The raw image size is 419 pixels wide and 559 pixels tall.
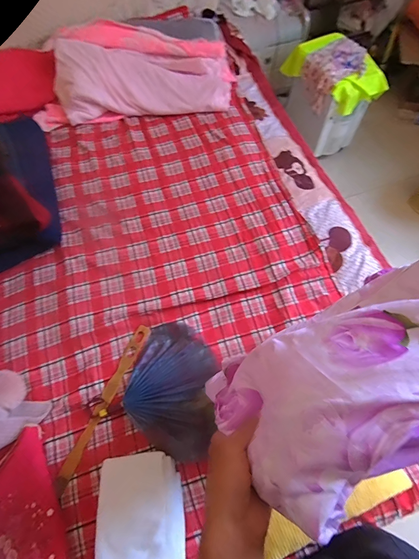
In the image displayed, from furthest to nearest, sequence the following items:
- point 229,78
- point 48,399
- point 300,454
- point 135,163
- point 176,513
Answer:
point 229,78, point 135,163, point 48,399, point 176,513, point 300,454

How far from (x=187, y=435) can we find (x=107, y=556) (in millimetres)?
284

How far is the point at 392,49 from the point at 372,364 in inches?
92.40

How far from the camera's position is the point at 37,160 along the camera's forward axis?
1124mm

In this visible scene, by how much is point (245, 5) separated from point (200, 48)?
2.092 ft

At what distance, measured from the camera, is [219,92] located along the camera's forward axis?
1259 mm

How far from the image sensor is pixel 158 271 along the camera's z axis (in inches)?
40.21

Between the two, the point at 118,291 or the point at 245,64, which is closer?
the point at 118,291

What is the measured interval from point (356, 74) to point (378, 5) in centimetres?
75.0

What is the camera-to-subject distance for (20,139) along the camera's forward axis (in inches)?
42.76

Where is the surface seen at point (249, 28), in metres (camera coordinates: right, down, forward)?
(0.215, -1.337, 1.678)

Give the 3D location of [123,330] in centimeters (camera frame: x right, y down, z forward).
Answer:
(-26.1, 15.5, 95.6)

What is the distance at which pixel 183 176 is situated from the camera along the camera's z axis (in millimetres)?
1181

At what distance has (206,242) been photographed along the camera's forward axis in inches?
42.08

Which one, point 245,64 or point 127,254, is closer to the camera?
point 127,254

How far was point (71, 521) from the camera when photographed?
755mm

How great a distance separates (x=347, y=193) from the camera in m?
1.984

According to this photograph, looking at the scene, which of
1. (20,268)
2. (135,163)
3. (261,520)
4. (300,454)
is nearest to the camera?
(300,454)

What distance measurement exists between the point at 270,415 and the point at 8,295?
1.005 meters

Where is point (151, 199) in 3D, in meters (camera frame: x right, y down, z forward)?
(-0.211, -0.291, 1.144)

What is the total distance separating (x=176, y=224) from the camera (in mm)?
1096

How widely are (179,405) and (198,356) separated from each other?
14.3 centimetres

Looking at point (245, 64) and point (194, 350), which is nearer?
point (194, 350)
